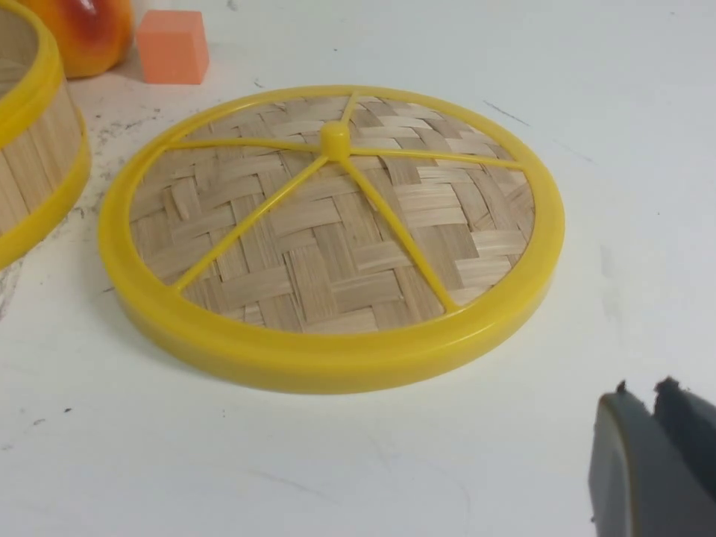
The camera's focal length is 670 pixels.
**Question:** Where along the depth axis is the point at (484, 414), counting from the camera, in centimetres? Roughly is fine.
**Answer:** 26

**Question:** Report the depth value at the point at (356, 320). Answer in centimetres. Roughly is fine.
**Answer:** 27

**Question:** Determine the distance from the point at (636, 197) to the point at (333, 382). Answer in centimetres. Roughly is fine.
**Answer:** 21

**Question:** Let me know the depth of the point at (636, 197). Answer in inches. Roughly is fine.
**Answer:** 14

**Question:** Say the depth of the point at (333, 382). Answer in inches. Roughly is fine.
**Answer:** 11

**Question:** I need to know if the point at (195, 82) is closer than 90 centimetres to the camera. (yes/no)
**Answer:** Yes.

